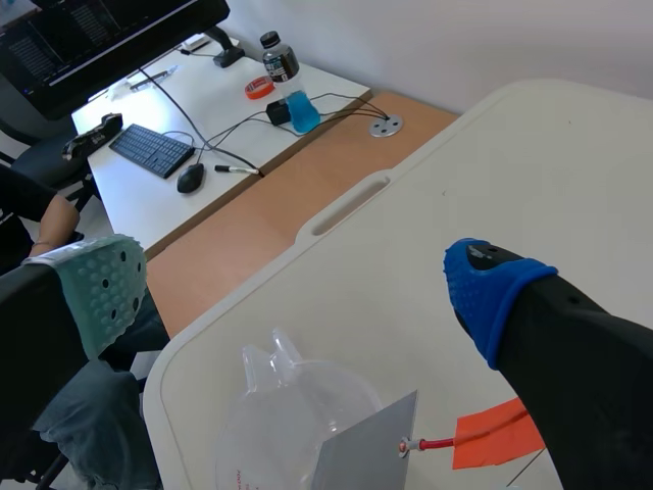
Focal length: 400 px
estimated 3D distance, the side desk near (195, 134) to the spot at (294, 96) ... 36.3 cm
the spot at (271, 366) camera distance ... 23.6 cm
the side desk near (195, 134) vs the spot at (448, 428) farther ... the side desk near (195, 134)
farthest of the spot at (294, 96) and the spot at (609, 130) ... the spot at (294, 96)
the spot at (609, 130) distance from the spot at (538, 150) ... 6.6 cm
